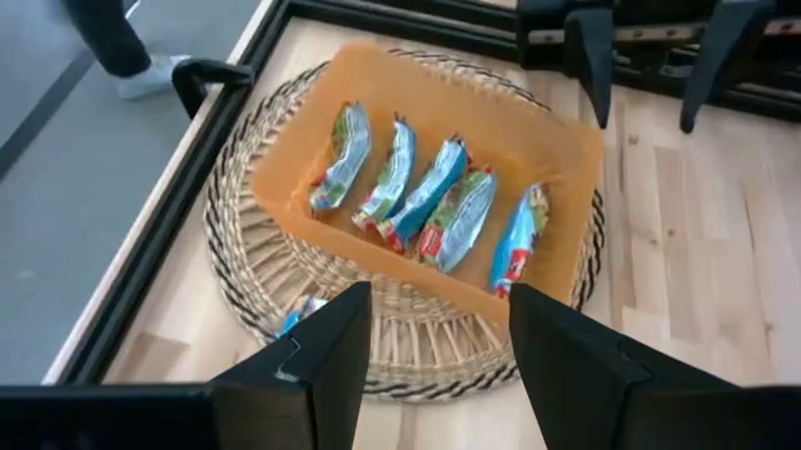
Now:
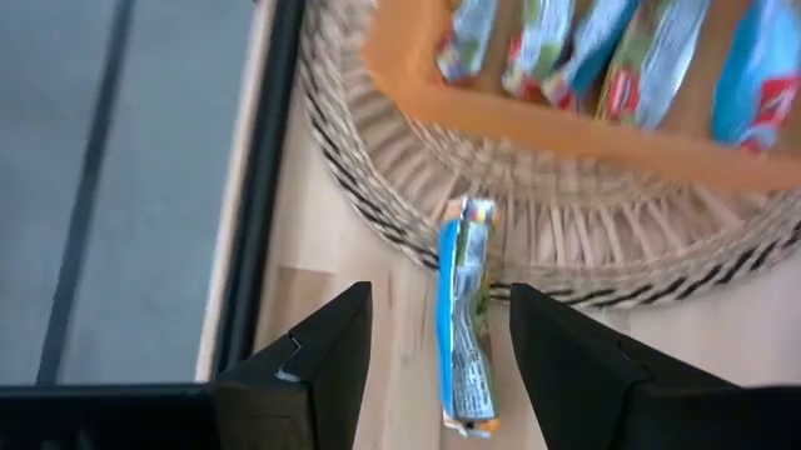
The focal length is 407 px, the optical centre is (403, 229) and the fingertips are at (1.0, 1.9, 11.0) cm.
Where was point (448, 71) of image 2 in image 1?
[316, 204]
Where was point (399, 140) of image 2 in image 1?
[272, 246]
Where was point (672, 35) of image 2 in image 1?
[470, 212]
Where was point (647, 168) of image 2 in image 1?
[447, 297]
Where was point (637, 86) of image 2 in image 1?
[440, 239]
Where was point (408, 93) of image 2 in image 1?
[286, 213]
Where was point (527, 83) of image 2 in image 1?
[367, 221]
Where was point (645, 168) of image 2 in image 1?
[445, 297]
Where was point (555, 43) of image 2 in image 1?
[392, 200]
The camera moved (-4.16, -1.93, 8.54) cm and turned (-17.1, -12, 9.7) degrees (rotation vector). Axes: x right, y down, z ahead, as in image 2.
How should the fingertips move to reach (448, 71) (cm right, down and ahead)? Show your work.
Same point in image 1: (316, 204)
Lens distortion: small
With the camera's turn undone = (316, 204) rotated by (17.1, 12, -9.7) degrees = (386, 87)
Disparity in x = 386 - 448 = -62 px
Pixels from centre = 386 - 403 = -17 px
Depth = (focal length * move right - pixels from centre * move ahead) / disparity = (407 * (-4.16) - (-17) * 8.54) / (-62) = (-1693.12 - (-145.18)) / (-62) = -1547.94 / (-62) = 25.0 cm
Right of the camera = (x - centre x) * depth / focal length = (448 - 403) * 25.0 / 407 = 2.8 cm
Down from the camera = (y - centre y) * depth / focal length = (71 - 229) * 25.0 / 407 = -9.7 cm
Offset = (right, down, depth) - fingertips = (2.8, -9.7, 25.0) - (1.0, 1.9, 11.0) = (1.8, -11.6, 14.0) cm
If I closed now, would that point be between the fingertips? no
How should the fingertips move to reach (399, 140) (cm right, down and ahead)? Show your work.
Same point in image 1: (272, 246)
Lens distortion: small
With the camera's turn undone = (272, 246) rotated by (17.1, 12, -9.7) degrees = (354, 139)
Disparity in x = 354 - 399 = -45 px
Pixels from centre = 354 - 403 = -49 px
Depth = (focal length * move right - pixels from centre * move ahead) / disparity = (407 * (-4.16) - (-49) * 8.54) / (-45) = (-1693.12 - (-418.46)) / (-45) = -1274.66 / (-45) = 28.3 cm
Right of the camera = (x - centre x) * depth / focal length = (399 - 403) * 28.3 / 407 = -0.3 cm
Down from the camera = (y - centre y) * depth / focal length = (140 - 229) * 28.3 / 407 = -6.2 cm
Offset = (right, down, depth) - fingertips = (-0.3, -6.2, 28.3) - (1.0, 1.9, 11.0) = (-1.3, -8.1, 17.3) cm
If I closed now, would that point be between the fingertips? no
